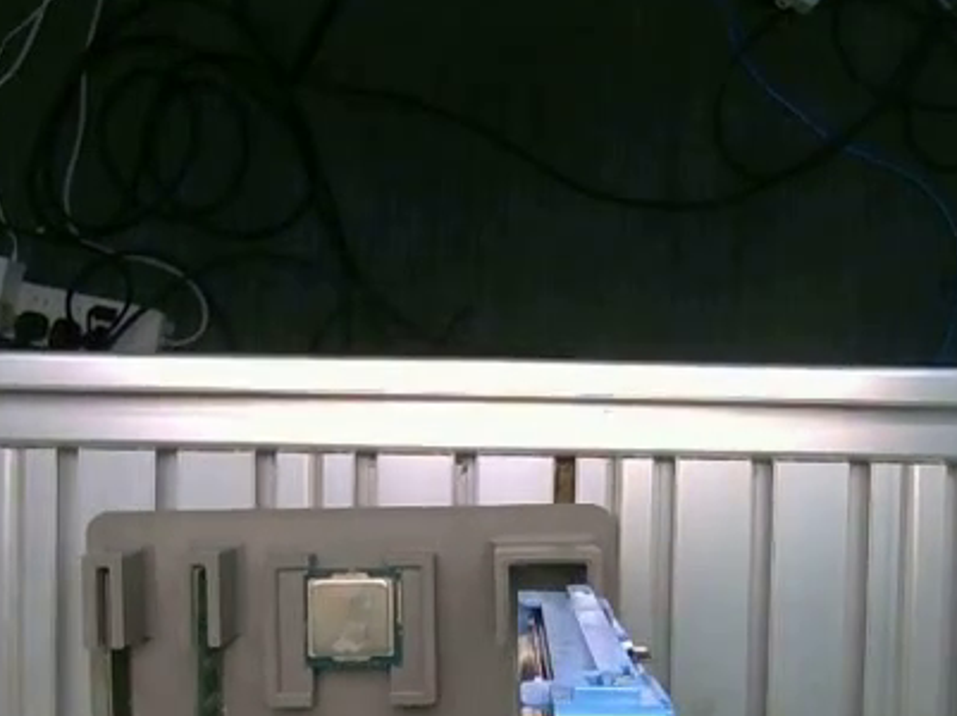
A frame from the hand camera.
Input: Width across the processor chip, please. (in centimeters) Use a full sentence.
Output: The width of the processor chip is 3.4 cm.
